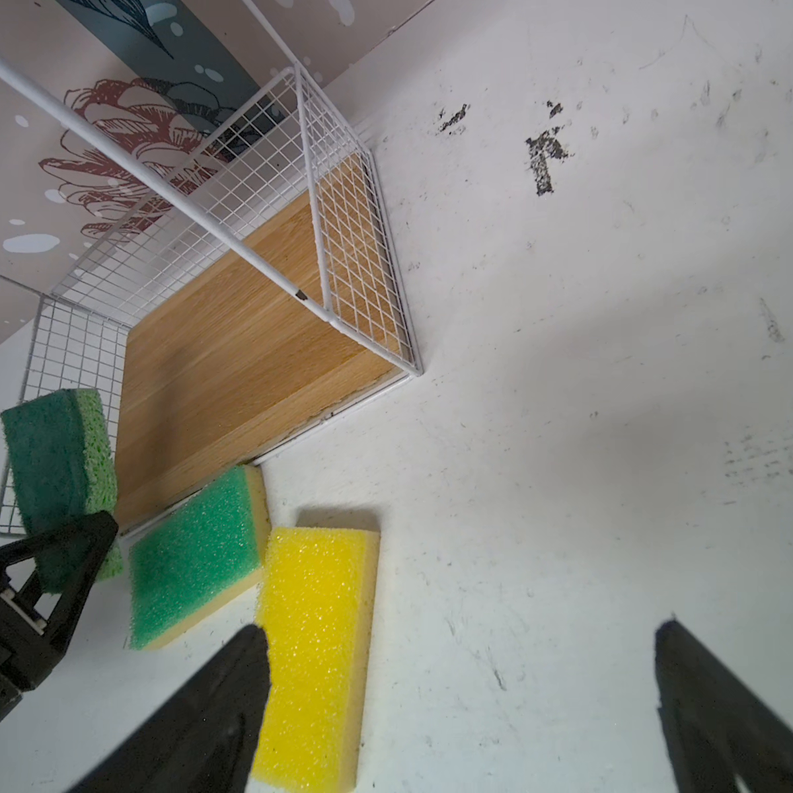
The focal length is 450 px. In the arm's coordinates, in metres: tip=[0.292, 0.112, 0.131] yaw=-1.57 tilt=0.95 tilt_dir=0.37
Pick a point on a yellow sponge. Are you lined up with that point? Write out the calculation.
Yellow sponge: pixel (319, 618)
Spot straight below the gripper: (583, 613)
Error right in the image ≈ -0.136 m
Error up in the image ≈ -0.004 m
Image right, in the arm's axes = (cos(yaw), sin(yaw)) = (cos(-1.57), sin(-1.57)) = (0.001, -1.000)
Image up, in the arm's axes = (-sin(yaw), cos(yaw)) = (1.000, 0.001)
Move = error right × image right + error up × image up = -0.136 × (0.001, -1.000) + (-0.004) × (1.000, 0.001) = (-0.004, 0.136) m
Goal = tip + move = (0.292, 0.112) + (-0.004, 0.136) = (0.288, 0.248) m
Distance to move = √((-0.004)² + 0.136²) = 0.136 m
Lined up (within 0.02 m)? 0.136 ≥ 0.02, so no
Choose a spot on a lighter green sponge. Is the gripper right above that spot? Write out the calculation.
Lighter green sponge: pixel (195, 549)
Spot straight below the gripper: (583, 613)
Error right in the image ≈ -0.247 m
Error up in the image ≈ 0.033 m
Image right, in the arm's axes = (cos(yaw), sin(yaw)) = (cos(-1.57), sin(-1.57)) = (0.001, -1.000)
Image up, in the arm's axes = (-sin(yaw), cos(yaw)) = (1.000, 0.001)
Move = error right × image right + error up × image up = -0.247 × (0.001, -1.000) + 0.033 × (1.000, 0.001) = (0.033, 0.247) m
Goal = tip + move = (0.292, 0.112) + (0.033, 0.247) = (0.325, 0.359) m
Distance to move = √(0.033² + 0.247²) = 0.249 m
Lined up (within 0.02 m)? 0.249 ≥ 0.02, so no
